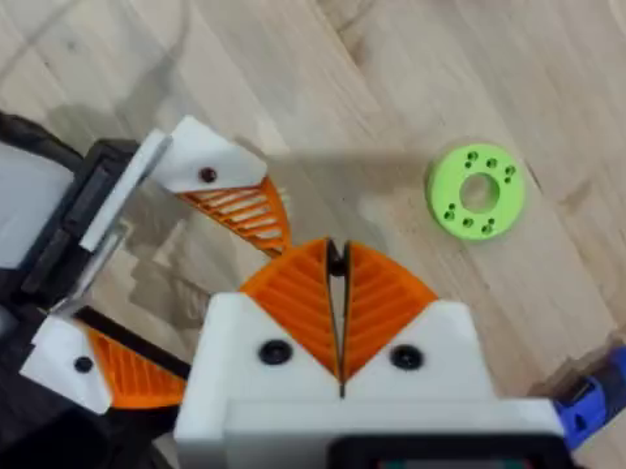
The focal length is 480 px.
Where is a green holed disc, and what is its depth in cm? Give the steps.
Pixel: (484, 160)
Edges: (427, 191), (523, 191)
Apparent size = 523 - 427 = 96 px
True size ≈ 8.9 cm
Distance from the camera = focal length * true size / apparent size = 480 * 8.9 / 96 = 44.5 cm
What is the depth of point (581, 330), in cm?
48.0
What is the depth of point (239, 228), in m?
0.276
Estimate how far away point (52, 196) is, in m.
0.231
